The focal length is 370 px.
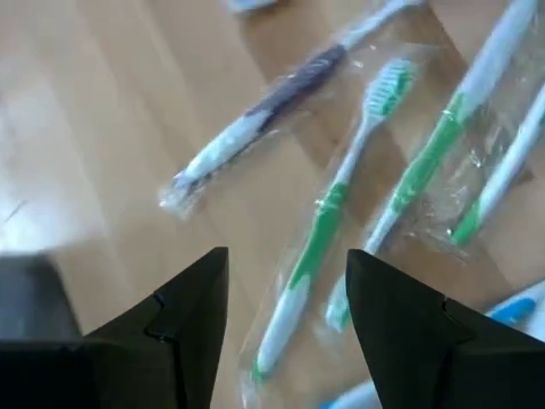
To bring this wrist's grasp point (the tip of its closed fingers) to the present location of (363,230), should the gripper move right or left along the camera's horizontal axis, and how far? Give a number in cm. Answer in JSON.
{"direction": "right", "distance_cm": 4.2}

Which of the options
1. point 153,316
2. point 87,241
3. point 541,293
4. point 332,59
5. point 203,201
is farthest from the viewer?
point 87,241

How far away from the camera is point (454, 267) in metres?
0.182

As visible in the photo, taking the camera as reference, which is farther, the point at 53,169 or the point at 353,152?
the point at 53,169

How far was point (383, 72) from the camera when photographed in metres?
0.191

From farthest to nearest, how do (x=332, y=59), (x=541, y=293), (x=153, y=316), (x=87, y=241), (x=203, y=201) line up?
1. (x=87, y=241)
2. (x=203, y=201)
3. (x=332, y=59)
4. (x=541, y=293)
5. (x=153, y=316)

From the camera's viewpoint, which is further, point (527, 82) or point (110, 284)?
point (110, 284)

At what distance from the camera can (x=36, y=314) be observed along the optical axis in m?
0.224

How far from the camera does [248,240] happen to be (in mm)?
215

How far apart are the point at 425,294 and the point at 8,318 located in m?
0.234

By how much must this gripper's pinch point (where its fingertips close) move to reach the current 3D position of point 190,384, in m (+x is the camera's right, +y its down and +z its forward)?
(-0.021, 0.013, -0.043)

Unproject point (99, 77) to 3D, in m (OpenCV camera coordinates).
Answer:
(-0.118, -0.086, 0.246)

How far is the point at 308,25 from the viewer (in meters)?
0.205

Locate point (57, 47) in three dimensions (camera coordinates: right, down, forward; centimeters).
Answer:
(-15.4, -11.3, 25.6)

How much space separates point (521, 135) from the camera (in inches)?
6.66

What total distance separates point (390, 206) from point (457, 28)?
0.093 metres

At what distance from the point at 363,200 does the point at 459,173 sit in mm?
46

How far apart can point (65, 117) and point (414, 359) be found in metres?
0.269

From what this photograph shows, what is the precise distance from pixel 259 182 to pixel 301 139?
34mm

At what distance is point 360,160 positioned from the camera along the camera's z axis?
0.641 feet

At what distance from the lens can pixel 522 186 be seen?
174 millimetres

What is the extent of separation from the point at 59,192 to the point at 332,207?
19.3 cm

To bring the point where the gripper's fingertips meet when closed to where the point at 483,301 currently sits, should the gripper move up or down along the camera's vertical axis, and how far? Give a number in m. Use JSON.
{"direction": "down", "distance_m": 0.027}

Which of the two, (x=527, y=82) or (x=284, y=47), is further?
(x=284, y=47)

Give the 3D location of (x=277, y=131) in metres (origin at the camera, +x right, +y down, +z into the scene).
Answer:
(0.003, -0.042, 0.210)

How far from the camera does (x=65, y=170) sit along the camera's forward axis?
0.254 metres

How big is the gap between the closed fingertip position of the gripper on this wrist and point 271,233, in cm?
10.1
